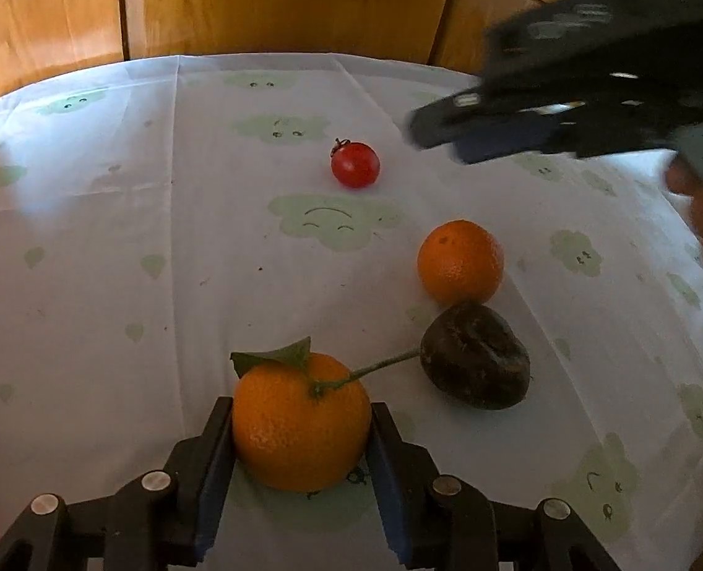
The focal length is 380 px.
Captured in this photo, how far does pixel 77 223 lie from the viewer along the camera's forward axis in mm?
155

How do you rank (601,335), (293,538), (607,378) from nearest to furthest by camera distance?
(293,538) → (607,378) → (601,335)

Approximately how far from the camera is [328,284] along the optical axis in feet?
0.551

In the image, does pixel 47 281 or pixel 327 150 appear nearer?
pixel 47 281

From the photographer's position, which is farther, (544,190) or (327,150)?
(544,190)

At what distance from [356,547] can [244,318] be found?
3.73 inches

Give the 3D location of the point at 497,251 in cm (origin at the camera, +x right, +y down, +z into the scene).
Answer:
(6.6, -1.6, 16.4)

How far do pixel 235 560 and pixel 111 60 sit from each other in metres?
0.468

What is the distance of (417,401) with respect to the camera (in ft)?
0.460

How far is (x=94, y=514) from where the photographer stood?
0.184 feet

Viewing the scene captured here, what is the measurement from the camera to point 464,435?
0.135 metres

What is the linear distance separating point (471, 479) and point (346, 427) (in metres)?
0.064

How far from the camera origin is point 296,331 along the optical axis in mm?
147

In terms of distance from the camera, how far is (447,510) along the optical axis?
66 mm

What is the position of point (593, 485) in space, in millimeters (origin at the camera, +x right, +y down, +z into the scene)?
(114, 87, 130)

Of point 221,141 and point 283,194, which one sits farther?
point 221,141

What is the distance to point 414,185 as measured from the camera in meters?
0.240

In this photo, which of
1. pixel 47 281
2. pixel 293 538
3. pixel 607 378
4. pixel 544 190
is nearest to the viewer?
pixel 293 538

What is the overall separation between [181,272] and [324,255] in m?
0.067

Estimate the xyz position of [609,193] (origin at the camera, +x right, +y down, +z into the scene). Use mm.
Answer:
(301, -108, 357)

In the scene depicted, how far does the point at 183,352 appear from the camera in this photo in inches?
5.08

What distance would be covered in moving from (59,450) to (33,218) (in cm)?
13.3

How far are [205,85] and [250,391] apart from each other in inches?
11.52
